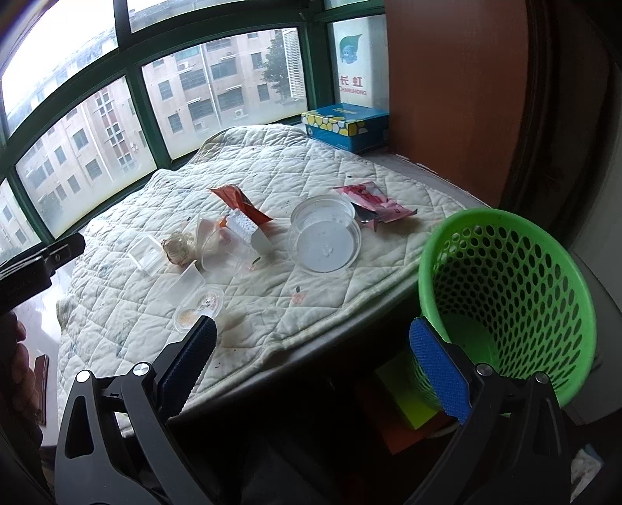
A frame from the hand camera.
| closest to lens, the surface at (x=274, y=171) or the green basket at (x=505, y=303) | green basket at (x=505, y=303) |
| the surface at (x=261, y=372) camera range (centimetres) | 22.2 |
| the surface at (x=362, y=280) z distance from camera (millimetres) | 277 |
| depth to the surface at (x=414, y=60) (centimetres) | 31.6 |
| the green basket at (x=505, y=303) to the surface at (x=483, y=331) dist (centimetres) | 8.1 |
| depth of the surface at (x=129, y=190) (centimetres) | 62.4 |
